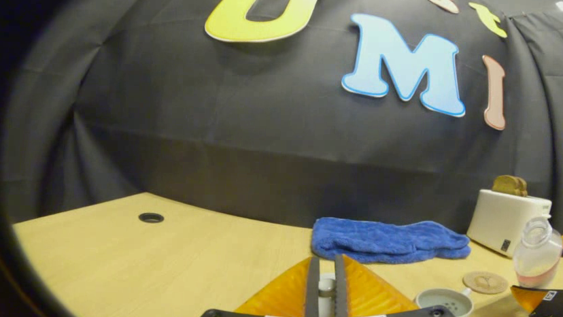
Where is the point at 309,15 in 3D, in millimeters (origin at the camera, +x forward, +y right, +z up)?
(497, 55, 469)

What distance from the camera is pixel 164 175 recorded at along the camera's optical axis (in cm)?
54.5

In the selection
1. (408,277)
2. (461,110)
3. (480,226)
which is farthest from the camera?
(461,110)

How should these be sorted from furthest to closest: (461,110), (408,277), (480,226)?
(461,110) → (480,226) → (408,277)

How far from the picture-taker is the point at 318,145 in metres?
0.50

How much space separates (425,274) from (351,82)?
513 mm

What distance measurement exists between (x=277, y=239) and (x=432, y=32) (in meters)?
0.83

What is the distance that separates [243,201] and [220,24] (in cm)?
55.7

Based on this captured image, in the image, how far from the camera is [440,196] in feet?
1.55

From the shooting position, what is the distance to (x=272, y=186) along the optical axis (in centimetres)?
51.5

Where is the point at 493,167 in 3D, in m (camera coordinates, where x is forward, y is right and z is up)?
(0.447, 0.673, -0.031)

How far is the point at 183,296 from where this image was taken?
0.19m

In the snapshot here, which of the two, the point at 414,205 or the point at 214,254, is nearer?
the point at 214,254

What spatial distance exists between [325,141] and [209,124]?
0.953ft

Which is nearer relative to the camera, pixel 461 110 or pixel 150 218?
pixel 150 218

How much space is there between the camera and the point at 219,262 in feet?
0.95

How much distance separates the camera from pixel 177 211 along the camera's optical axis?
483 mm

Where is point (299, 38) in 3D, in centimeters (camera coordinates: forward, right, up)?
(50.8, 3.2, 37.0)

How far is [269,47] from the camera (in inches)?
20.09

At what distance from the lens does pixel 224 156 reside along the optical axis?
1.707ft

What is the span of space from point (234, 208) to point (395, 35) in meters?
0.72

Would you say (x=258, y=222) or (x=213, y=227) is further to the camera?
(x=258, y=222)

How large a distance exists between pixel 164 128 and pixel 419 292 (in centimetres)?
68.2
